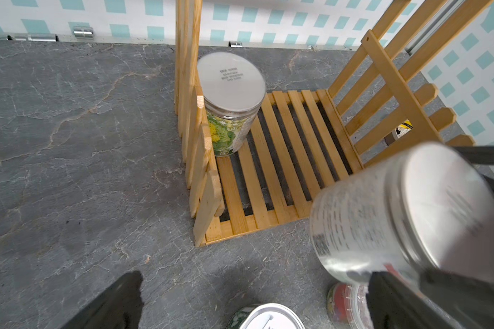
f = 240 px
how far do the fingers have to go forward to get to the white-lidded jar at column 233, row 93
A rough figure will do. 20 cm
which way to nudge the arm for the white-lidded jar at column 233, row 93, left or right left
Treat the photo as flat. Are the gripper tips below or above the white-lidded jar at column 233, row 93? below
